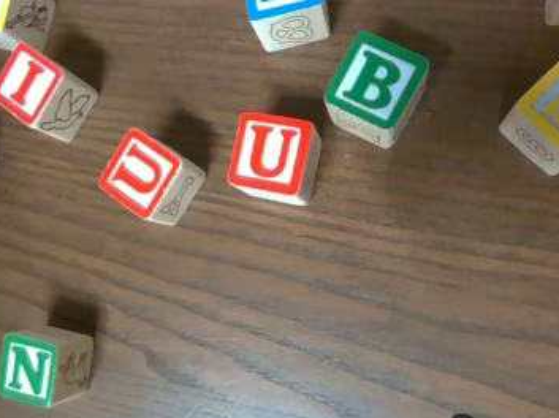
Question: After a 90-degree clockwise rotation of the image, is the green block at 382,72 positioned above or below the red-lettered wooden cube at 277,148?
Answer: below

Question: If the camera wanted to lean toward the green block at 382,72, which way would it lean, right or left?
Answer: right

